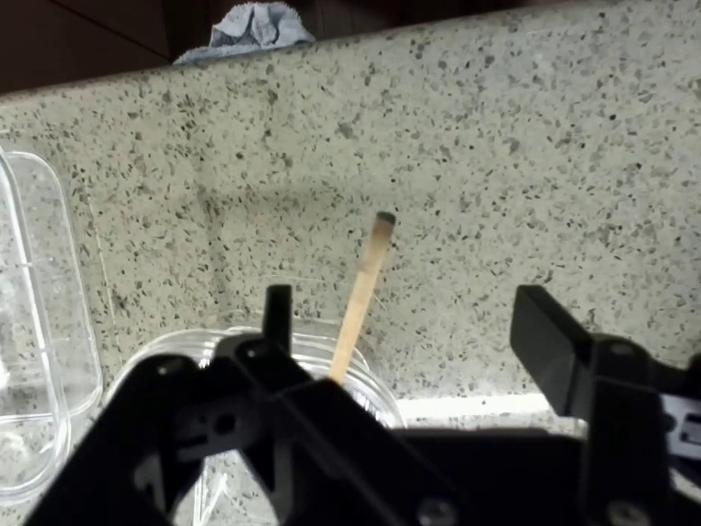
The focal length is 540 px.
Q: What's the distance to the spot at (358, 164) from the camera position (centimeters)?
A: 27.4 centimeters
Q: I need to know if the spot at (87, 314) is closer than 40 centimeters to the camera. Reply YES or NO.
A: YES
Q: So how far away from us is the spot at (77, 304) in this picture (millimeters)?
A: 298 millimeters
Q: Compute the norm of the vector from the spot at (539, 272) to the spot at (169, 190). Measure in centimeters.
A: 19.8 centimeters
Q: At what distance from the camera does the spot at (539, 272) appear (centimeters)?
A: 27.7 centimeters
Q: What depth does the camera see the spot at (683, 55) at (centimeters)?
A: 25.8 centimeters
